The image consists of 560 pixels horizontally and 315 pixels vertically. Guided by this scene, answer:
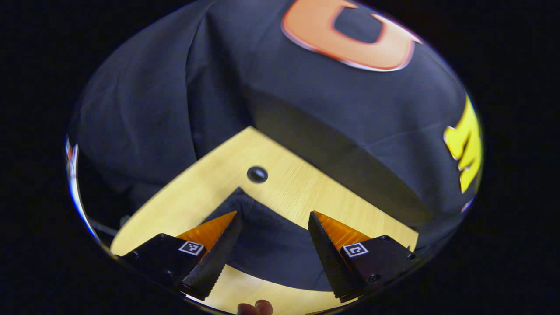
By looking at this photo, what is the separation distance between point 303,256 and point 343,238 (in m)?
0.216

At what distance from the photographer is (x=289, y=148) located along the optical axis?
1.408 ft

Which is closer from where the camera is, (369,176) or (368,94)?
(368,94)

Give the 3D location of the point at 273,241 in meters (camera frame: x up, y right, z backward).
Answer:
(-0.188, -0.012, -0.241)

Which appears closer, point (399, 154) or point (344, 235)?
point (344, 235)

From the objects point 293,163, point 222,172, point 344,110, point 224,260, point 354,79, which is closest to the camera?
point 224,260

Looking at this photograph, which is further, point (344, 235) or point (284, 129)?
point (284, 129)

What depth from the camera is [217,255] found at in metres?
0.069

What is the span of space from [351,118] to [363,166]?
151 mm

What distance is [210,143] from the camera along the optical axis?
53.3cm

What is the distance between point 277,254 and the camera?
0.730 ft

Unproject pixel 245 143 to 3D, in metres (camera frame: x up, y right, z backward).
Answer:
(0.054, -0.097, -0.398)

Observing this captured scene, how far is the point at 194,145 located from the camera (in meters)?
0.499

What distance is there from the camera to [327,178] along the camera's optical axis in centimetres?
40.4

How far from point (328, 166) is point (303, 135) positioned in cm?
13.0

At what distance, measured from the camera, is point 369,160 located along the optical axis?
296mm

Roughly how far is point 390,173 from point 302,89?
12.75 inches

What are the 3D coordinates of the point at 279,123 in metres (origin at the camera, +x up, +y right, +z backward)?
(0.113, 0.002, -0.366)

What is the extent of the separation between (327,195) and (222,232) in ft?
1.080

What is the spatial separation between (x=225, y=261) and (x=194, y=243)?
3.3 cm

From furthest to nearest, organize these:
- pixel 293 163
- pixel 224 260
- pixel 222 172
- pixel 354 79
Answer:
pixel 293 163
pixel 222 172
pixel 354 79
pixel 224 260

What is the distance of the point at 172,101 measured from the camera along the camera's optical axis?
0.317 m

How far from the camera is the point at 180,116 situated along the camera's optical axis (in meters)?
0.375
